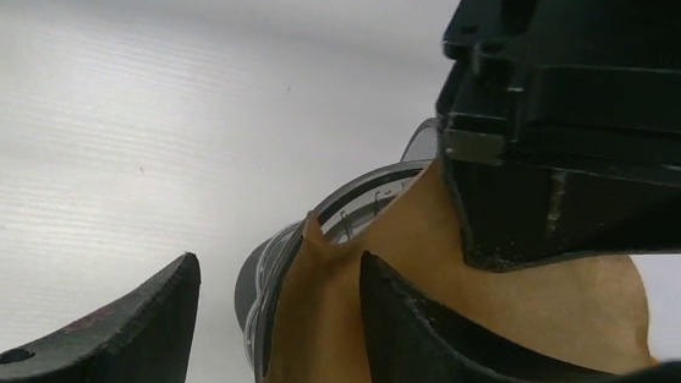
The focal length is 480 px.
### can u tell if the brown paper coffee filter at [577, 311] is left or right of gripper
Right.

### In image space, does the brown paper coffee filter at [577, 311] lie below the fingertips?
Yes.

